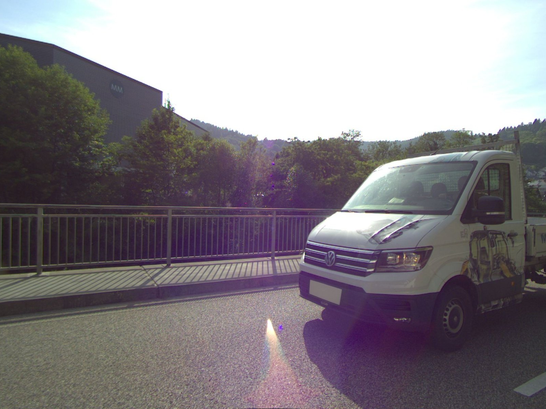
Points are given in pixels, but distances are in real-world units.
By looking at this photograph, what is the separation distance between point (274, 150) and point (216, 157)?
18.9 metres

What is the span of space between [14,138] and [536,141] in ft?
87.7

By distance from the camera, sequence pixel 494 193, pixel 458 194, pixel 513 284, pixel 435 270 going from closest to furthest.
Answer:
pixel 435 270, pixel 513 284, pixel 494 193, pixel 458 194

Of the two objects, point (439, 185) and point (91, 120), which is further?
point (91, 120)

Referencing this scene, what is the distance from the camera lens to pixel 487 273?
13.7 ft

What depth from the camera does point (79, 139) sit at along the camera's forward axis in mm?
24542

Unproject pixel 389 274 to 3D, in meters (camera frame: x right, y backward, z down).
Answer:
(1.56, -4.51, 0.91)

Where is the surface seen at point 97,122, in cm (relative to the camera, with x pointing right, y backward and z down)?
(-1455, -2789, -655)

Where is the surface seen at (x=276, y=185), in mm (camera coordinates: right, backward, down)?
(397, -40452, -2141)

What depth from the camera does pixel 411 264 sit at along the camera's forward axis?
4214mm

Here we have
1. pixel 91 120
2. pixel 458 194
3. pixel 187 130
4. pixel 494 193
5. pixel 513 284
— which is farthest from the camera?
pixel 187 130

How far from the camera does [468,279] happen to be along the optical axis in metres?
3.83

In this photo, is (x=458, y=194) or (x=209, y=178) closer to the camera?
(x=458, y=194)

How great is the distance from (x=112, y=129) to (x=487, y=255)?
41.5 m

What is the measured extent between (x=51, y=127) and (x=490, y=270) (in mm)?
28697

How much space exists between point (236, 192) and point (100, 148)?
12.0m

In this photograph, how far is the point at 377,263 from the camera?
4453 mm

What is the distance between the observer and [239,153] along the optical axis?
101ft

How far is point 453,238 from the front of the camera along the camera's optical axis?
12.9ft

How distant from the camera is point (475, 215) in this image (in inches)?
163

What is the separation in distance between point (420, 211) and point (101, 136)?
3212 cm

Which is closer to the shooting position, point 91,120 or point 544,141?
point 544,141

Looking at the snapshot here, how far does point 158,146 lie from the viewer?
110ft
